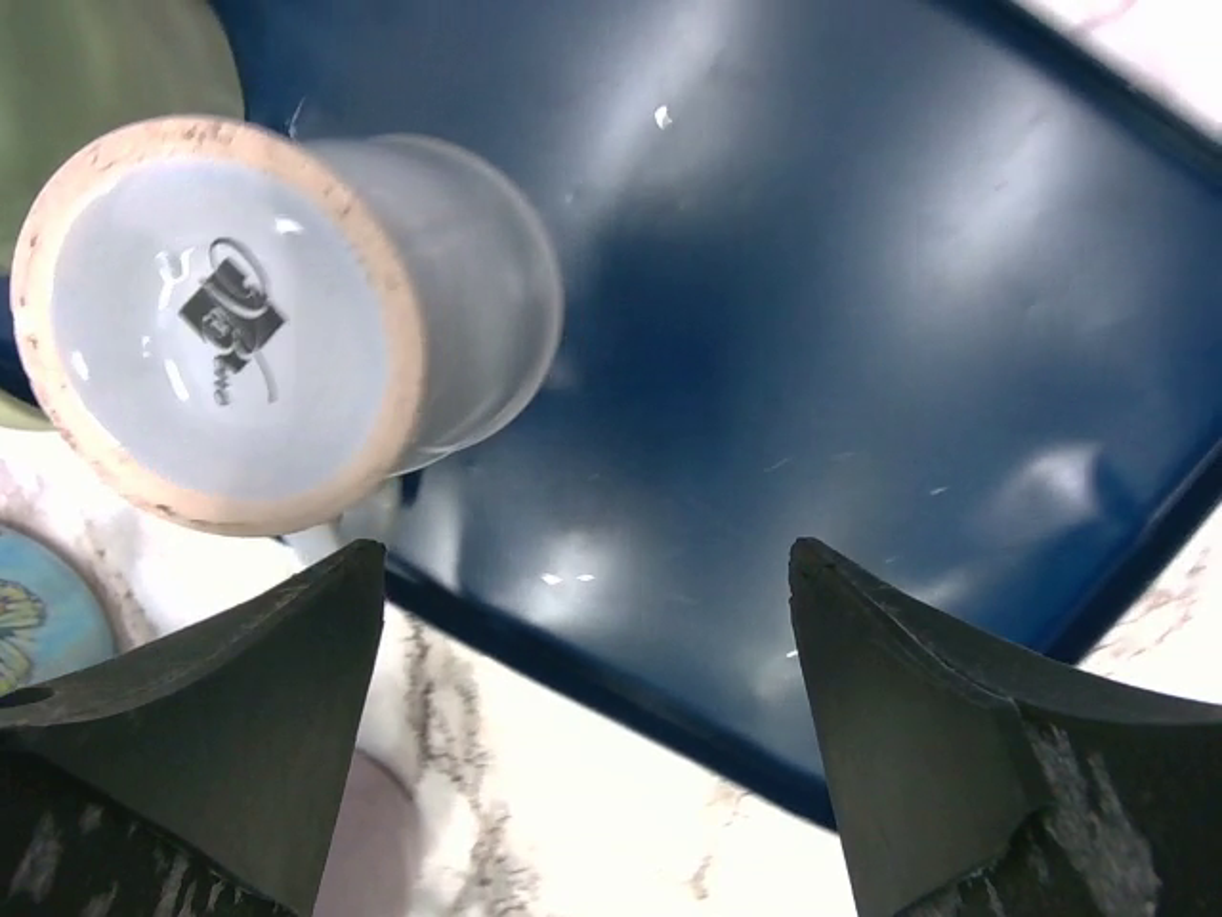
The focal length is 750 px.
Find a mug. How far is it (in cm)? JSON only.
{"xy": [270, 323], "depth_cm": 11.8}
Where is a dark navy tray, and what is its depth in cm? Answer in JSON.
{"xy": [892, 258], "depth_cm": 19.9}
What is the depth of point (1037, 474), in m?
0.212
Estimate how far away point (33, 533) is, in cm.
23.5
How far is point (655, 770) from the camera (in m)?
0.250
